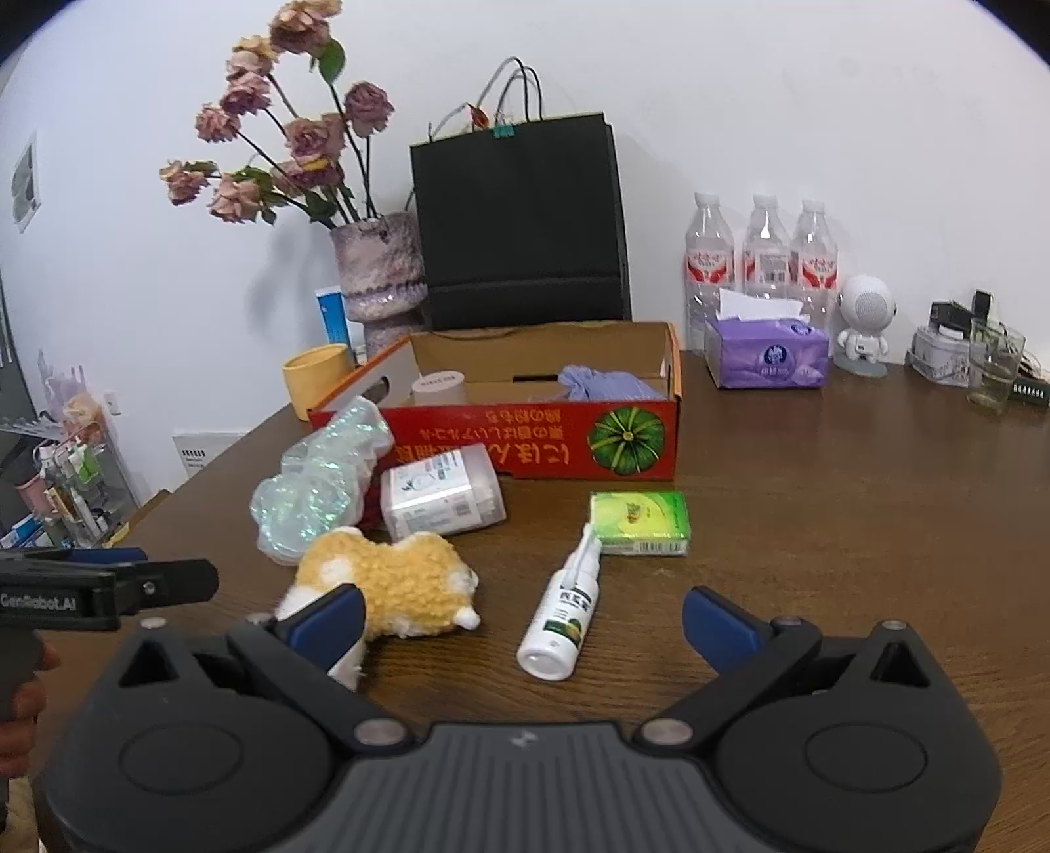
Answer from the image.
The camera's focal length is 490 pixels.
Operator: Given that the tissue pack @ 765,352 won't move, must the red cardboard box @ 525,440 go left or right to reach it?
A. left
B. right
Robot: B.
Operator: For the green packet @ 640,523, the stationary target, which direction must the white roll @ 438,389 be moved horizontally in the image?
A. left
B. right
Robot: B.
Operator: To land on the purple cloth pouch @ 604,384, should the green packet @ 640,523 move up or down on screen?
A. up
B. down
Robot: A.
Operator: Which direction, right or left, would a robot push the white roll @ 438,389 to get it to the purple cloth pouch @ 604,384?
A. left
B. right
Robot: B.
Operator: Which way, up or down in the image, would the spray bottle @ 562,617 have to slide to end up at the tissue pack @ 765,352?
A. up
B. down
Robot: A.
